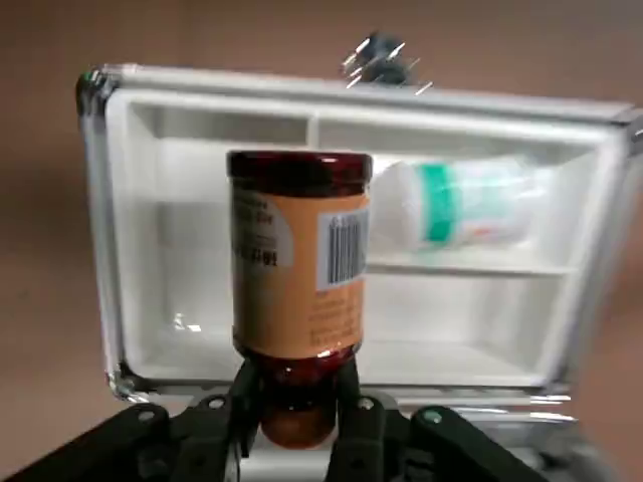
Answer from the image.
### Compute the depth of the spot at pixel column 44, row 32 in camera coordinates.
9.9 in.

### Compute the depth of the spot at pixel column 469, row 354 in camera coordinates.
9.8 in.

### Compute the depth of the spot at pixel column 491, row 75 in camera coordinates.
11.1 in.

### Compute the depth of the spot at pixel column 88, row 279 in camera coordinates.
12.1 in.

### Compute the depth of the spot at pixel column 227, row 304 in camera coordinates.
9.5 in.

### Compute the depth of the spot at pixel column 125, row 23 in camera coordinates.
10.0 in.

